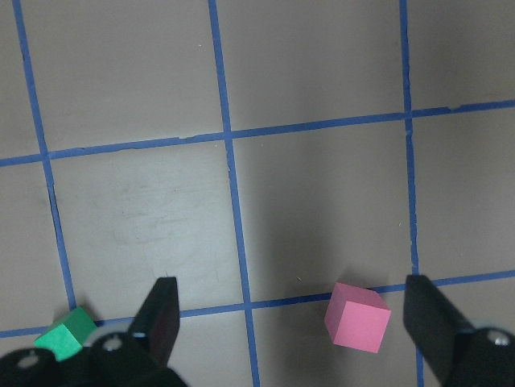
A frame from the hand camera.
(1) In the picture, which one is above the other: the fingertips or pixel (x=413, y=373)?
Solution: The fingertips appear above pixel (x=413, y=373) in the picture.
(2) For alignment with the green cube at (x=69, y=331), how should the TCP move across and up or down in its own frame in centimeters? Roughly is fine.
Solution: Slide 26 centimeters left and 20 centimeters down.
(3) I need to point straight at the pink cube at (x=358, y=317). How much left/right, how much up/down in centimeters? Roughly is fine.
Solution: Slide 10 centimeters right and 18 centimeters down.
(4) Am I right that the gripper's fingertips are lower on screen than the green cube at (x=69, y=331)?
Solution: No.
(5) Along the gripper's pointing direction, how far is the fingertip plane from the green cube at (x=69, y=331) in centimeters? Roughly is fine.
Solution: 27 centimeters ahead.
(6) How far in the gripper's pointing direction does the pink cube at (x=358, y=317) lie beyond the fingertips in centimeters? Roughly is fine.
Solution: The pink cube at (x=358, y=317): 29 centimeters.
